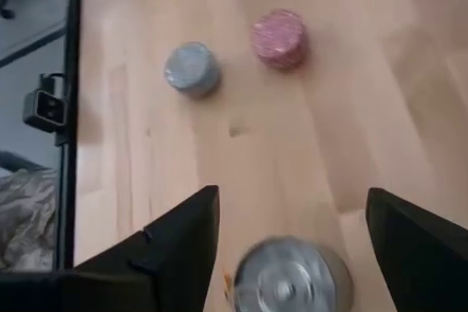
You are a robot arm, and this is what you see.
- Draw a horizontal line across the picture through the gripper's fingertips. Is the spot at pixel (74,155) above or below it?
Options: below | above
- above
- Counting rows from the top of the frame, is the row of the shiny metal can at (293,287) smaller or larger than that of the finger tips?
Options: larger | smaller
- larger
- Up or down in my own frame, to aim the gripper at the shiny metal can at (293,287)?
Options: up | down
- down
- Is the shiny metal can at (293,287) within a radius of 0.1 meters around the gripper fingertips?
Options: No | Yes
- No
